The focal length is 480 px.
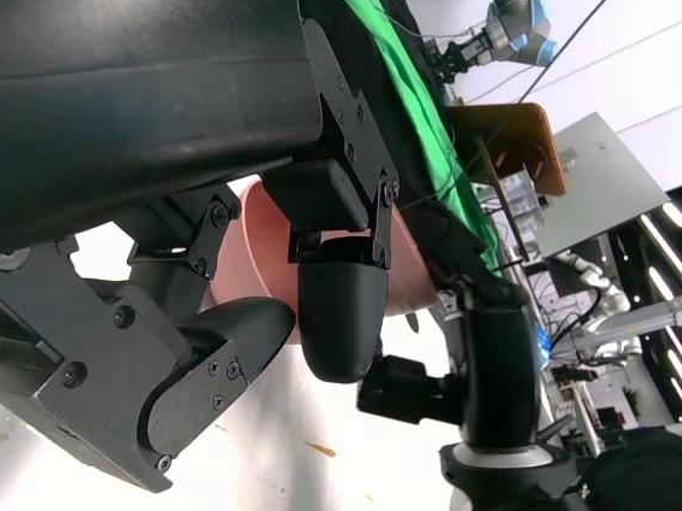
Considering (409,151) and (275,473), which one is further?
(409,151)

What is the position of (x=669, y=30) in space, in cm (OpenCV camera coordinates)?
(136.7, -93.8, 202.4)

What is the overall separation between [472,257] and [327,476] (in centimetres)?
21.6

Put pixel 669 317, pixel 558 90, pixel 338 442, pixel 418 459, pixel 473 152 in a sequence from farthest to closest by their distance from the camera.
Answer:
pixel 669 317, pixel 558 90, pixel 473 152, pixel 418 459, pixel 338 442

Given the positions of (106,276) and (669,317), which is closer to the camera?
(106,276)

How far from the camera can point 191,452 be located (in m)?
0.251

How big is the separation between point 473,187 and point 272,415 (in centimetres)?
104.5

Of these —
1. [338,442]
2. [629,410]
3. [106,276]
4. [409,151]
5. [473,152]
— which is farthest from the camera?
[629,410]

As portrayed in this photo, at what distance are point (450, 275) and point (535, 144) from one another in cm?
100.9

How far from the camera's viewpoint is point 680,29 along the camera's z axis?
2019 millimetres

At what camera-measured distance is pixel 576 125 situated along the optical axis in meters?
1.723

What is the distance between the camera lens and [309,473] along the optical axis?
0.341 meters

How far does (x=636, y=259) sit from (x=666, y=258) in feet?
0.850

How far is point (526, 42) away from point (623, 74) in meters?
1.061

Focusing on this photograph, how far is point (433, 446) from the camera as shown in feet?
1.955

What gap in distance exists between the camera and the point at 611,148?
1.558 m

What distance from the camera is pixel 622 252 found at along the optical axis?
4857mm

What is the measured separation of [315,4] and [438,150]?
38.5 cm

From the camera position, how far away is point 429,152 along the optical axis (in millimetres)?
1034

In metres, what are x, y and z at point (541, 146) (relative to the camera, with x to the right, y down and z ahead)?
(0.467, -0.255, 1.126)

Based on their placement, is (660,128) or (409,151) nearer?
(409,151)

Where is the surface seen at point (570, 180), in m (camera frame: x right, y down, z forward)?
(0.750, -0.247, 1.579)

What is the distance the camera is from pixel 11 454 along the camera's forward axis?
0.174 metres
